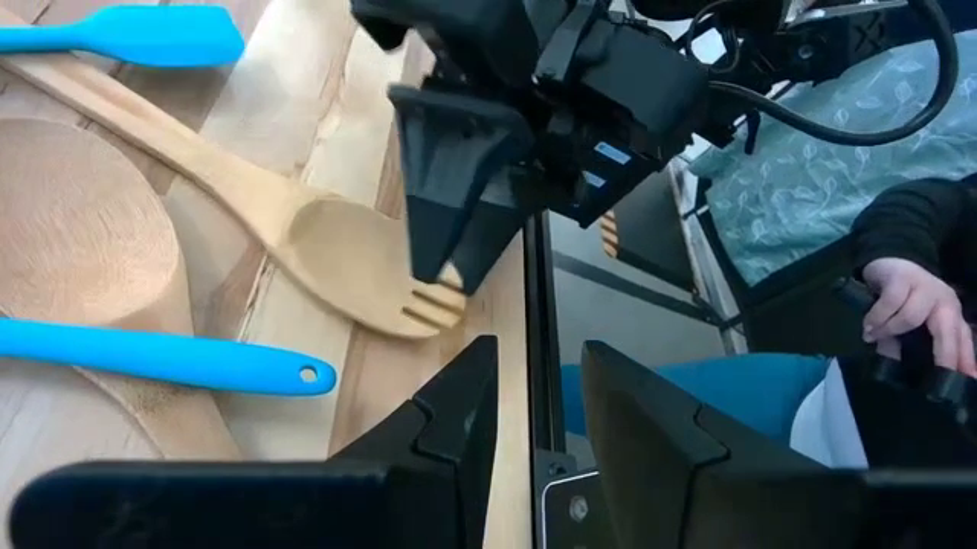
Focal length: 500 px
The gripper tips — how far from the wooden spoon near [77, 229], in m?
0.181 m
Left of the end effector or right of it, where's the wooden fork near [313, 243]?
left
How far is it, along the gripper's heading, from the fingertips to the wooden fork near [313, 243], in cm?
12.8 cm
